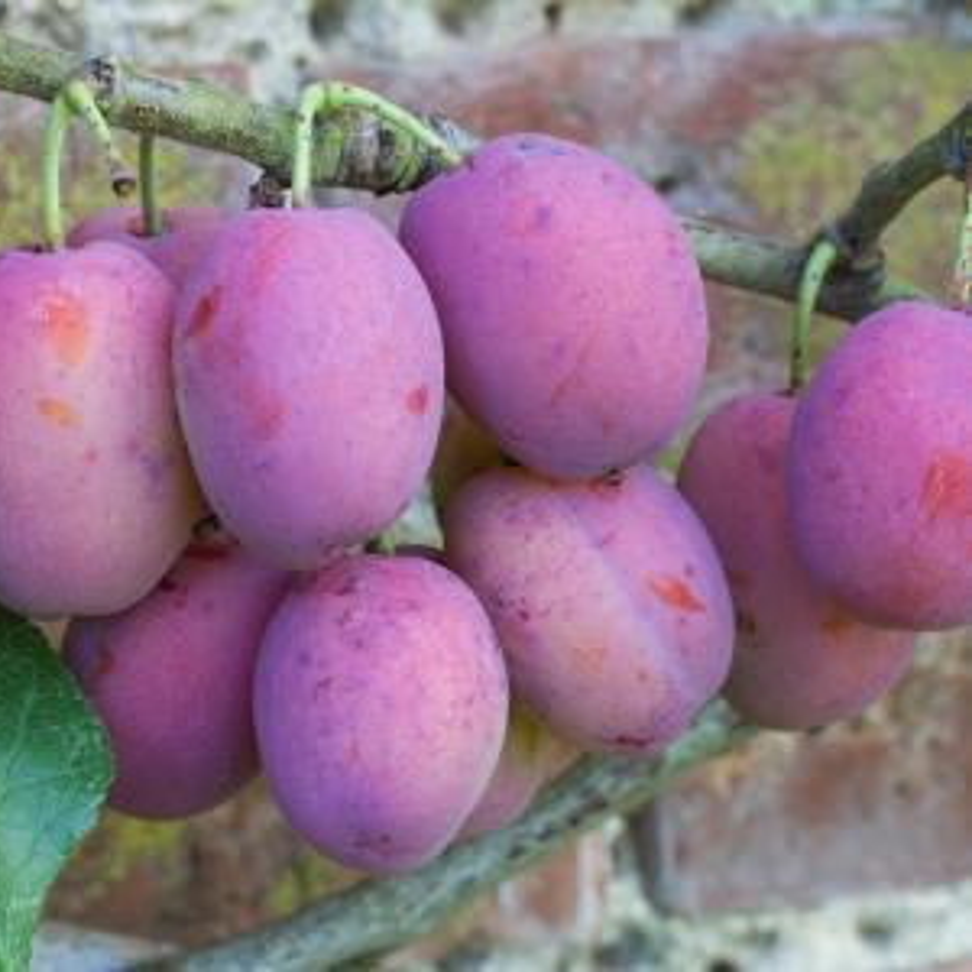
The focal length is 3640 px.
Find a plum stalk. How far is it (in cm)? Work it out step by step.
Position in the image: (56, 147)
Edge pixels: (59, 247), (85, 82)
Span in the image = √((85 - 59)² + (247 - 82)²) = 167 px
Actual span ≈ 2.1 cm
Depth = focal length · actual span / span in the image = 3640 · 2.1 / 167 = 45.8 cm
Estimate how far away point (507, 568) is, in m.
0.472
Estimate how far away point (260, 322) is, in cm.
43.5
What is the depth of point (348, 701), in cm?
44.9
